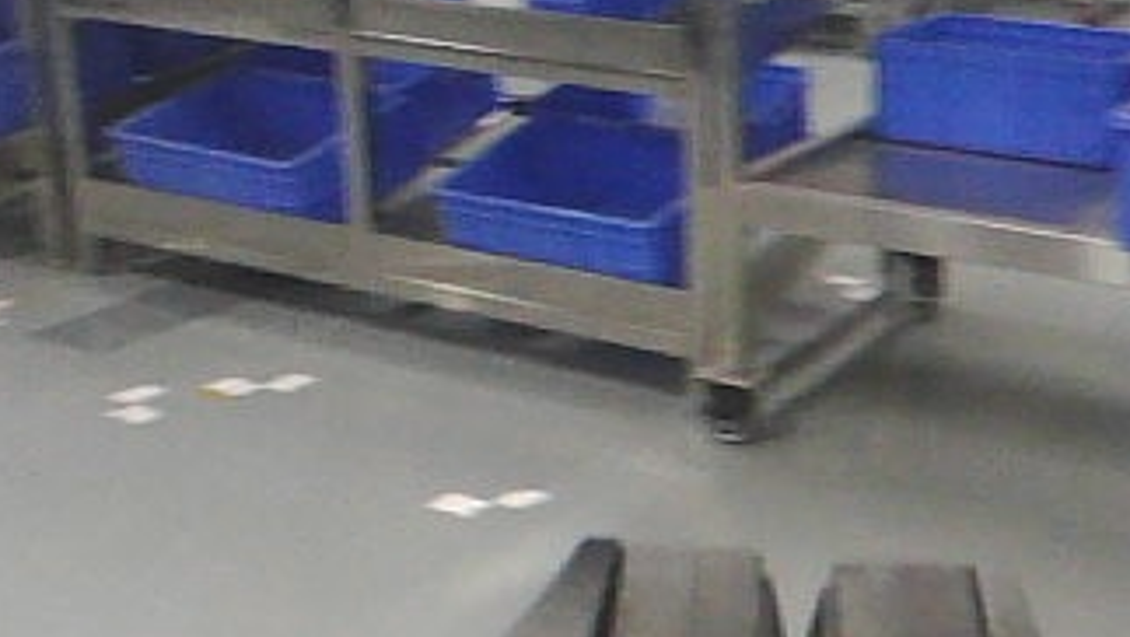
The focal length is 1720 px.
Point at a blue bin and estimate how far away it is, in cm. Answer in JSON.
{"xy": [974, 82], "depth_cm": 260.7}
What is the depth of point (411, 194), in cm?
282.1
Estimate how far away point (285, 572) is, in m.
2.072
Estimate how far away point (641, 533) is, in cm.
229.8
